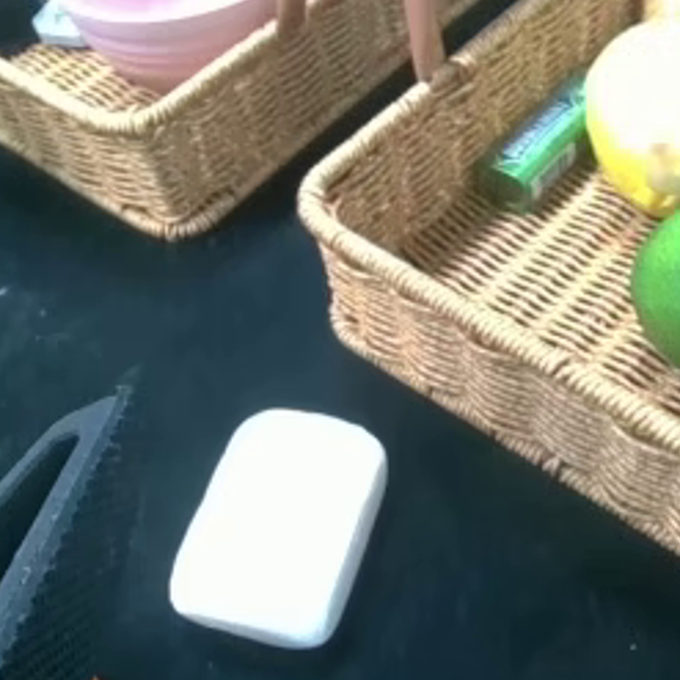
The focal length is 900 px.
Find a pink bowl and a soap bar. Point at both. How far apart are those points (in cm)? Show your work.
Pink bowl: at (163, 17), depth ~ 40.9 cm
Soap bar: at (273, 546), depth ~ 31.4 cm
Offset in the image plane ~ 24.4 cm
Depth offset = 40.9 - 31.4 = 9.5 cm
Total distance = sqrt(offset in the image plane**2 + depth offset**2) = sqrt(24.4**2 + 9.5**2) = 26.2 cm
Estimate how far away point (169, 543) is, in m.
0.343
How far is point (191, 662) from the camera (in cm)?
31.6
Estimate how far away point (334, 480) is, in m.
0.326
